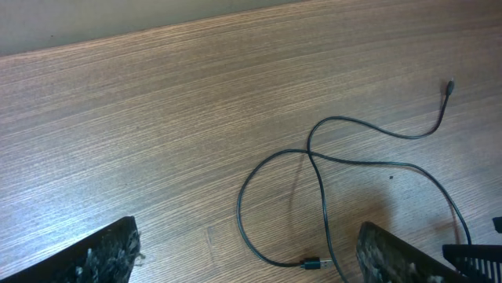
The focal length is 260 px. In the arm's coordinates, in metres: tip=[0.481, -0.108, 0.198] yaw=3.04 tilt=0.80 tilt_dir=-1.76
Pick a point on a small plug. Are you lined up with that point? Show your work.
Small plug: pixel (312, 263)
Spot straight below the gripper: (234, 231)
Offset right in the image ≈ 0.088 m
Offset up in the image ≈ -0.034 m
Image right, in the arm's axes = (cos(yaw), sin(yaw)) = (cos(3.04), sin(3.04)) = (-0.995, 0.101)
Image up, in the arm's axes = (-sin(yaw), cos(yaw)) = (-0.101, -0.995)
Move = offset right * image right + offset up * image up = 0.088 * (-0.995, 0.101) + (-0.034) * (-0.101, -0.995) = (-0.084, 0.043) m
Goal = tip + move = (0.481, -0.108) + (-0.084, 0.043) = (0.397, -0.065) m
Length of the move = sqrt((-0.084)^2 + 0.043^2) = 0.094 m
Lined up (within 0.02 m)? 0.094 >= 0.02, so no
